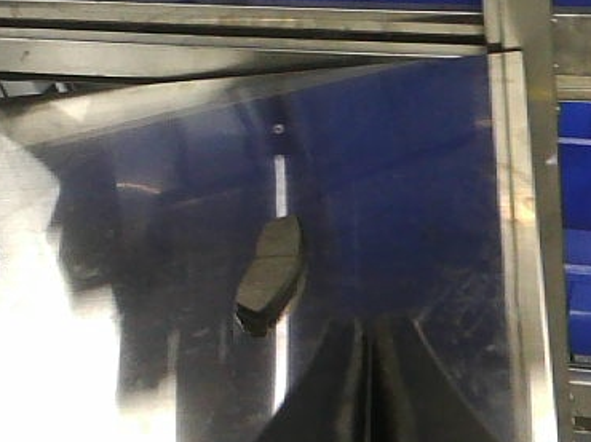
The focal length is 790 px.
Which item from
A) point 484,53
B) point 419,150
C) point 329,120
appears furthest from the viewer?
point 484,53

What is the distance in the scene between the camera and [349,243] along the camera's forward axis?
558 mm

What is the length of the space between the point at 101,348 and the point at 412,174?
0.260 m

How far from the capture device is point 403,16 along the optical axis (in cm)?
81.0

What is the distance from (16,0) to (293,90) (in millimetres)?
336

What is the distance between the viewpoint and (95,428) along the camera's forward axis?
0.465m

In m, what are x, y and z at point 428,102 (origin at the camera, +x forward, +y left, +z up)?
(0.702, -0.120, 0.107)

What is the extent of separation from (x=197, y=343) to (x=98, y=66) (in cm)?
46.4

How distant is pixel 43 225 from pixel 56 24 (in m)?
0.332

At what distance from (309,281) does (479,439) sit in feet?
1.472

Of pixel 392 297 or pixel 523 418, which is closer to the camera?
pixel 523 418

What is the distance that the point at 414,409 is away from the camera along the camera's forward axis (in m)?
0.089

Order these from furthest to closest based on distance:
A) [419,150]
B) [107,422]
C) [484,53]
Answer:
[484,53], [419,150], [107,422]

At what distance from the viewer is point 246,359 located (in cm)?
48.5

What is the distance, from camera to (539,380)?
1.404ft

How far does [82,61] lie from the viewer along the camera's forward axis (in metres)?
0.869

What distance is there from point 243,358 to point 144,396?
60 mm

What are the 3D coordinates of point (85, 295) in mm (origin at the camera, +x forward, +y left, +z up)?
(569, 144, -51)

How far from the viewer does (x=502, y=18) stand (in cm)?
73.7

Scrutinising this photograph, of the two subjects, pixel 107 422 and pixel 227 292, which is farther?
pixel 227 292

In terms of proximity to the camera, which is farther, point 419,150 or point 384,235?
point 419,150

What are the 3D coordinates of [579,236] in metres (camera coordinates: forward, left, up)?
(1.398, -0.512, -0.030)

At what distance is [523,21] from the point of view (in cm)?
73.3
